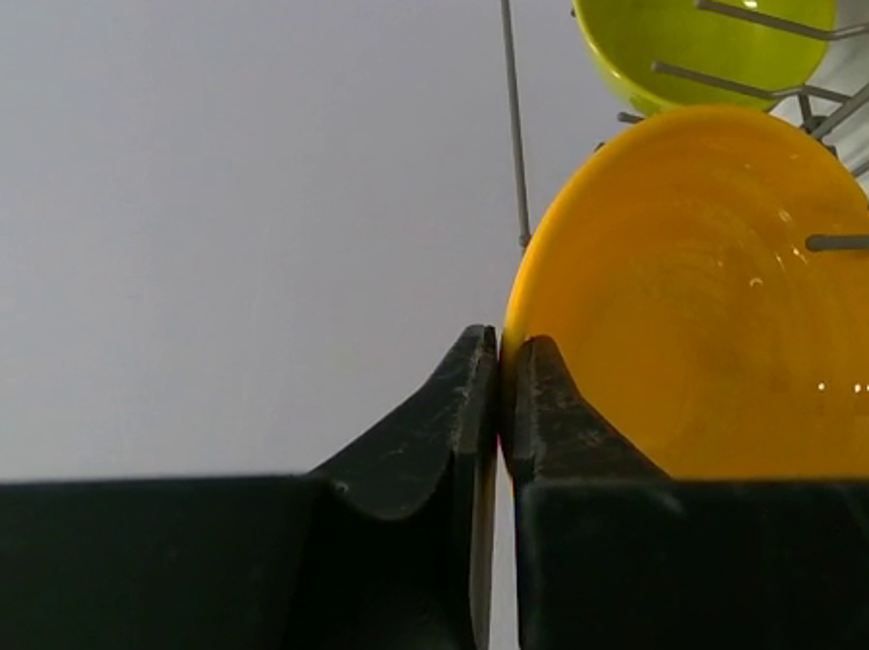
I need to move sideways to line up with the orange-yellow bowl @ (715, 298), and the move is 4.8 cm right.
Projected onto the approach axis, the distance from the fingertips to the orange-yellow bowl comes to 3.0 cm.
